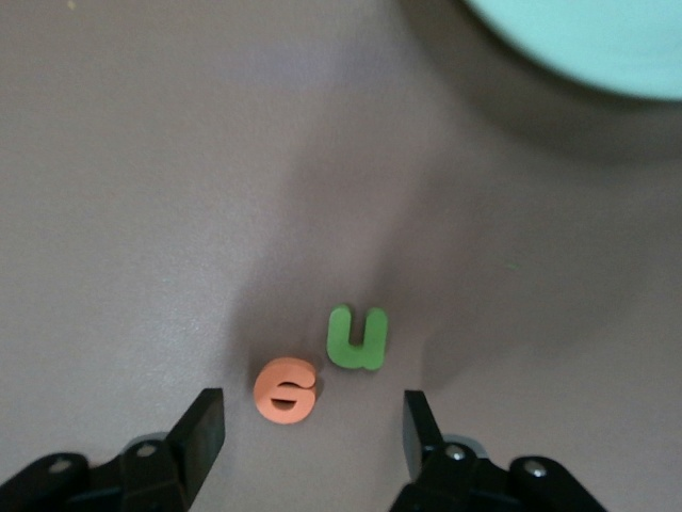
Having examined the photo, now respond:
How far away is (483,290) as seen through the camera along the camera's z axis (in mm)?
169

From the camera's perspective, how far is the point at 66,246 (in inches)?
6.73

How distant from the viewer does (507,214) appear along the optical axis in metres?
0.165

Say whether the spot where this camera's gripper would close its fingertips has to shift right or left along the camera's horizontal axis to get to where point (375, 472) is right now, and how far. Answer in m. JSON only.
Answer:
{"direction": "right", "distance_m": 0.025}

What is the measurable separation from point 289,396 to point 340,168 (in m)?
0.096

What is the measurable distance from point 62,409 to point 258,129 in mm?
148

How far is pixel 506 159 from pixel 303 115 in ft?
0.271

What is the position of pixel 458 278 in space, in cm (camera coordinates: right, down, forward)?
(4.7, 0.9, 16.9)

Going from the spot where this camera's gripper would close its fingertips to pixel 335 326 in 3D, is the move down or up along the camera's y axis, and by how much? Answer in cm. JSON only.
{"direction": "up", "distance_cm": 3.2}

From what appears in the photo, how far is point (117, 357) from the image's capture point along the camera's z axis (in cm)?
17.5

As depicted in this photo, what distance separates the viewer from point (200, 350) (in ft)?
0.571

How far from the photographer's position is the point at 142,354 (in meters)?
0.175

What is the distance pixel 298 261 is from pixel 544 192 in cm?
10.2

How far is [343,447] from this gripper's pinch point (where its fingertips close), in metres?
0.028

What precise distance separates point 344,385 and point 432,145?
105 millimetres

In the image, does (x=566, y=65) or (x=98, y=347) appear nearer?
(x=566, y=65)

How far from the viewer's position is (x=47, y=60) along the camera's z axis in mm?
164

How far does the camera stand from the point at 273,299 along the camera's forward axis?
0.171m

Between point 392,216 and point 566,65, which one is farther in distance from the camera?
point 392,216

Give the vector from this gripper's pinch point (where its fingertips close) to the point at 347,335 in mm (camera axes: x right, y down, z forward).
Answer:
(13, -29, 2)

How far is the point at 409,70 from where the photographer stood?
0.160 m

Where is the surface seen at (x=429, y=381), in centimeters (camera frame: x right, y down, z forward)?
(3.6, 5.2, 17.3)

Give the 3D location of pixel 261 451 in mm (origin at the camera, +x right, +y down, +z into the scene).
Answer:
(-36, 84, 178)

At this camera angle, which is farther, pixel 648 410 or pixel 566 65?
pixel 648 410

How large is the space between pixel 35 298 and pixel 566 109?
23.1 centimetres
